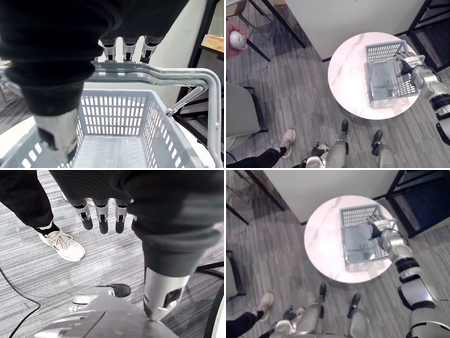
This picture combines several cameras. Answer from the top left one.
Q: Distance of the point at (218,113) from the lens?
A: About 110 millimetres.
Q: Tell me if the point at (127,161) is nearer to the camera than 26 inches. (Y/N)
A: Y.
